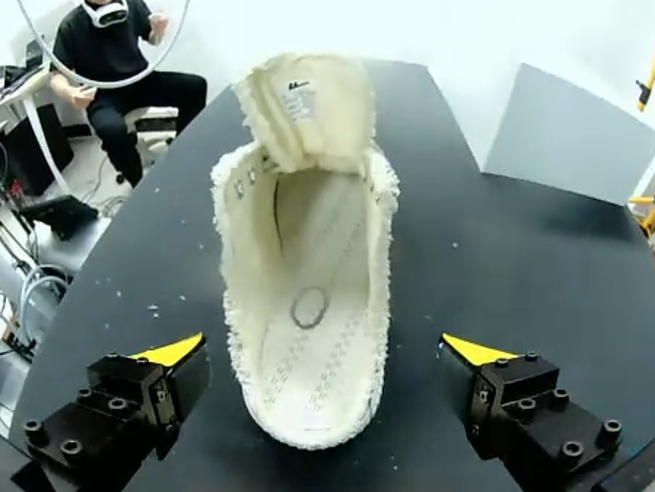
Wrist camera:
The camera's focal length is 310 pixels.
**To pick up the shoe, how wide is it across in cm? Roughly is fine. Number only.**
8

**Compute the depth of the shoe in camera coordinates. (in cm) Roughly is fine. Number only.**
16

